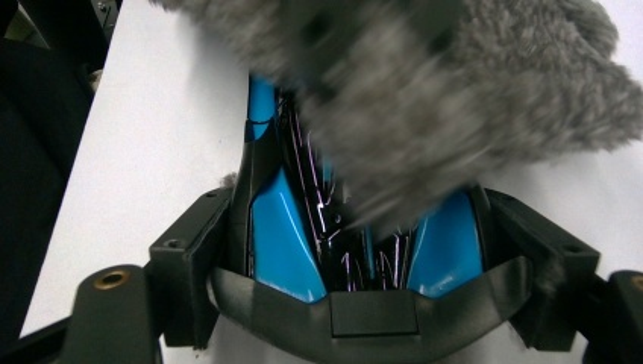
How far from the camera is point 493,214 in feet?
0.246

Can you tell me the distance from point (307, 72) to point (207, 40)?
118 mm

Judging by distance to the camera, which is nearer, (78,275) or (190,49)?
(78,275)

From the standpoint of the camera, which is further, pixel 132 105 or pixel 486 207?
pixel 132 105

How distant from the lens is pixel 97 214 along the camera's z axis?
108 mm

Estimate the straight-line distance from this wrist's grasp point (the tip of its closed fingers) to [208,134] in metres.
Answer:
0.057

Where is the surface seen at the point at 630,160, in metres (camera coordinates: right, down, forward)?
(0.109, -0.008, 0.116)

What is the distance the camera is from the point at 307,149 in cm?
8.2

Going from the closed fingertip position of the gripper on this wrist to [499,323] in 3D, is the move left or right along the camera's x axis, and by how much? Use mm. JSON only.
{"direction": "right", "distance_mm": 22}

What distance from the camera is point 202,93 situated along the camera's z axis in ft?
0.431

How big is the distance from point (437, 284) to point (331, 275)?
0.070 ft

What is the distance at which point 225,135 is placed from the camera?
122mm

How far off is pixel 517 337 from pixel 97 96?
0.167 m

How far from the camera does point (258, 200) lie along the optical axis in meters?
0.074

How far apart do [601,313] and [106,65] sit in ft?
0.576

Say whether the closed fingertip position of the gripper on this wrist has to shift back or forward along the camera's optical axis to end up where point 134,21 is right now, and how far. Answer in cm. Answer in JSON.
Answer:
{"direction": "forward", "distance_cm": 3.8}

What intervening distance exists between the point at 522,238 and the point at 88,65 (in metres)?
0.347

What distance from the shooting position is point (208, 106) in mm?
128

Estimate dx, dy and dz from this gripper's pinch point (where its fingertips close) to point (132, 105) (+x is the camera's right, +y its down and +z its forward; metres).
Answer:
(-0.083, -0.037, 0.016)

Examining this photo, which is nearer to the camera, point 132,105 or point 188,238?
point 188,238

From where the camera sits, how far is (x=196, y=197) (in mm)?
111

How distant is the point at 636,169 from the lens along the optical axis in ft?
0.374

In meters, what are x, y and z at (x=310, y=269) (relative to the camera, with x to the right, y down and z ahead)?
(-0.002, 0.017, 0.066)

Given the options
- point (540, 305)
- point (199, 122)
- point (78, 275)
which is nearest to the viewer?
point (540, 305)

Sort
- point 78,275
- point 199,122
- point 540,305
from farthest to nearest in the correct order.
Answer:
point 199,122 → point 78,275 → point 540,305

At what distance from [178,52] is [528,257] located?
147 millimetres

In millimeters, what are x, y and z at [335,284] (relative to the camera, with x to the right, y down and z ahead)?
(3, 21, 68)
